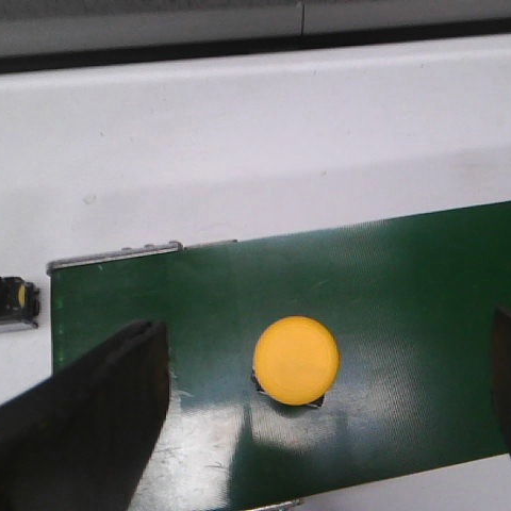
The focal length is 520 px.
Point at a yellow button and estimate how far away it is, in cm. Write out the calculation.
Pixel: (296, 364)
Opposite edges: (265, 391), (327, 329)
Apparent size = √((327 − 265)² + (391 − 329)²) = 88 px
Real size ≈ 3.6 cm
Depth = focal length × real size / apparent size = 520 × 3.6 / 88 = 21.3 cm
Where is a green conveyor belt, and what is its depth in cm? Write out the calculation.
Pixel: (407, 290)
Opposite edges: (354, 225), (391, 476)
Apparent size = √((391 − 354)² + (476 − 225)²) = 254 px
Real size ≈ 14.5 cm
Depth = focal length × real size / apparent size = 520 × 14.5 / 254 = 29.7 cm
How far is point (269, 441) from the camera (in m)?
0.286
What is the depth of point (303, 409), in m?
0.292
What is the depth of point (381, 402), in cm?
29.7
